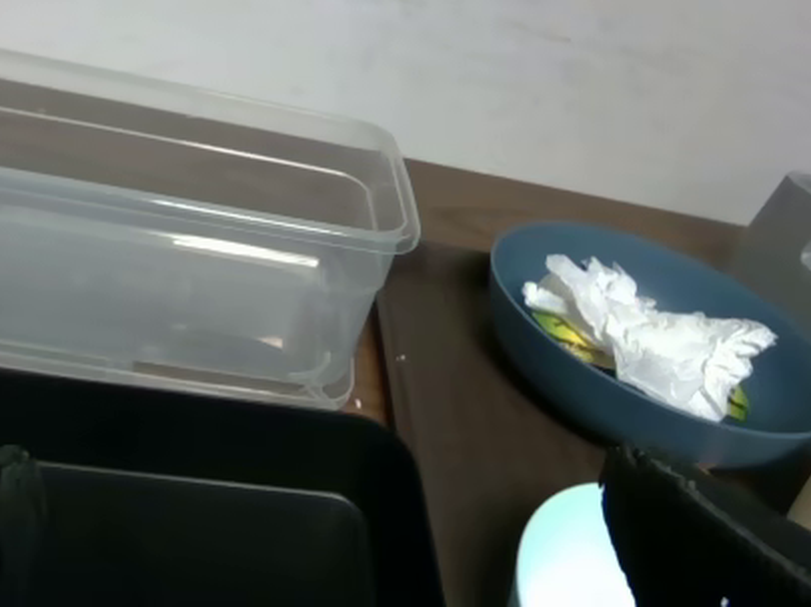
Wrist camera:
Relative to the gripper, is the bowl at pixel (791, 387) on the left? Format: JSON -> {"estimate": false}
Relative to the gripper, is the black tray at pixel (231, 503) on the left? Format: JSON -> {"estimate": true}
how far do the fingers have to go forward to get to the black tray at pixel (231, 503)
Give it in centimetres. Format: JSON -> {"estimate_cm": 12.4}
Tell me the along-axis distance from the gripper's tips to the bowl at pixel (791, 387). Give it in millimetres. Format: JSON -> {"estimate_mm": 232}
